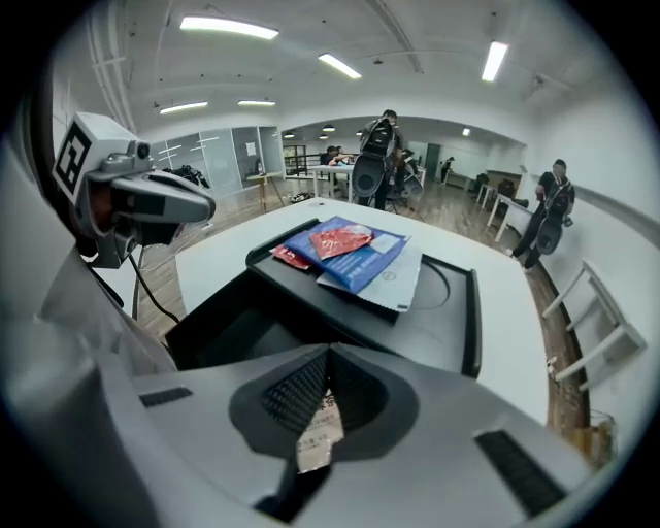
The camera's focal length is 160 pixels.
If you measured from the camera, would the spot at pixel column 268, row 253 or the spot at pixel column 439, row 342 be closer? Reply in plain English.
The spot at pixel column 439, row 342 sits closer.
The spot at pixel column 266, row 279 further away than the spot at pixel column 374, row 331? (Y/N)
Y.
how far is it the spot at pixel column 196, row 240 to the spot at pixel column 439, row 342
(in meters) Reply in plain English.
About 3.118 m.
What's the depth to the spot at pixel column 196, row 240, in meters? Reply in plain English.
Approximately 2.105 m.
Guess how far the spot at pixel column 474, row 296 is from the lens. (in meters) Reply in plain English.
Roughly 0.121 m from the viewpoint.
